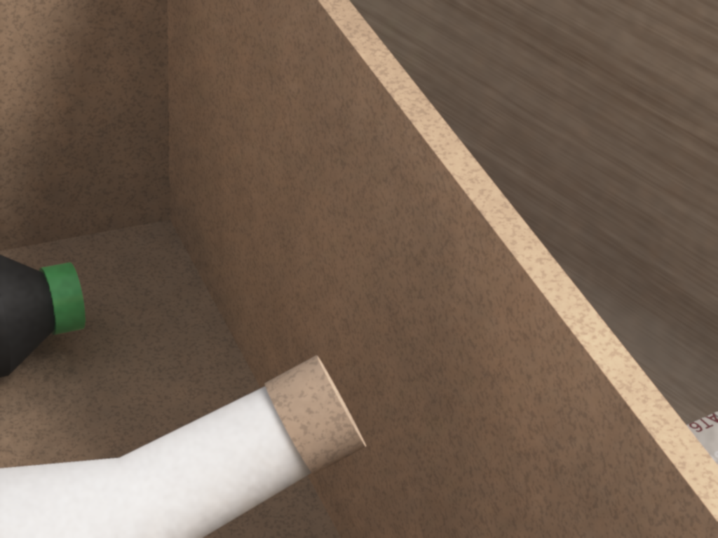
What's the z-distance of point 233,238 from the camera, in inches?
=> Approximately 31.2 in
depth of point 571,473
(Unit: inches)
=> Approximately 20.1 in
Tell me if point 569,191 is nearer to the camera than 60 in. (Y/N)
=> Y
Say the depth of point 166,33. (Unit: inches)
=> Approximately 32.8 in
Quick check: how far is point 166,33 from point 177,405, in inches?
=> Approximately 6.8 in
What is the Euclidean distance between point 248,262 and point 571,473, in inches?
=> Approximately 11.6 in
